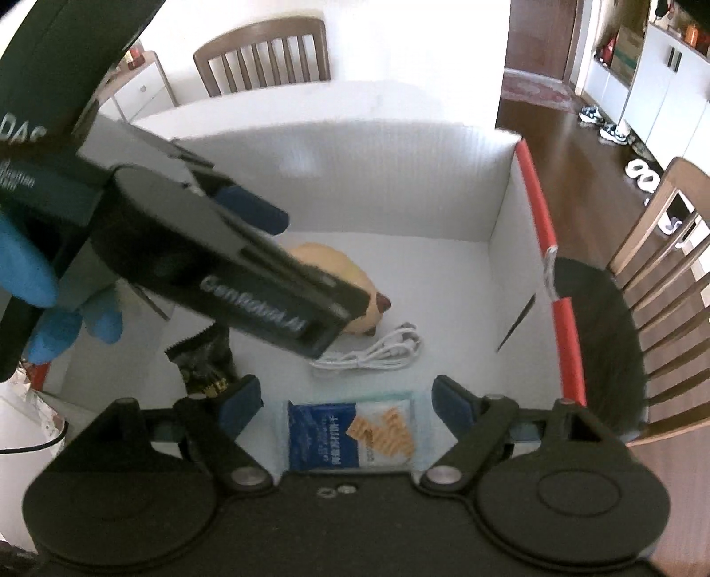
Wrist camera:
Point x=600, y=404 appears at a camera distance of forty centimetres.
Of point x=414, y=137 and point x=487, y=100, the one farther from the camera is point x=487, y=100.
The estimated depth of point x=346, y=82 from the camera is forty-five centimetres.
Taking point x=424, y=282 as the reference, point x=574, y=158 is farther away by one hundred five centimetres.
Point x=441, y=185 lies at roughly twenty-one centimetres from the camera.
